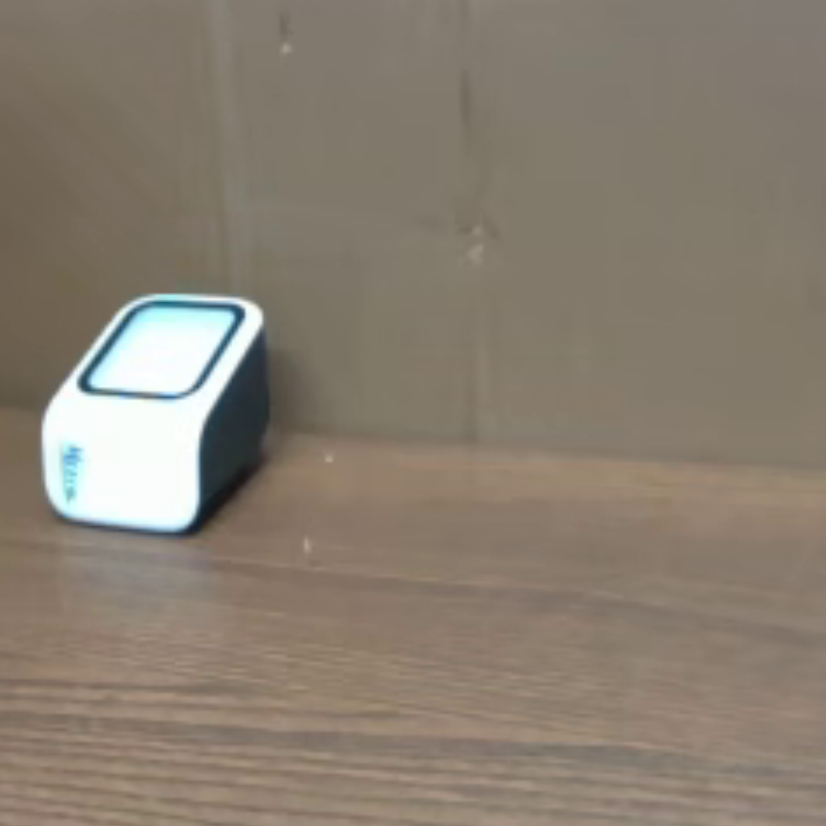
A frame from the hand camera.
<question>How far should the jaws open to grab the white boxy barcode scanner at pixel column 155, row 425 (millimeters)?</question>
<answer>115</answer>
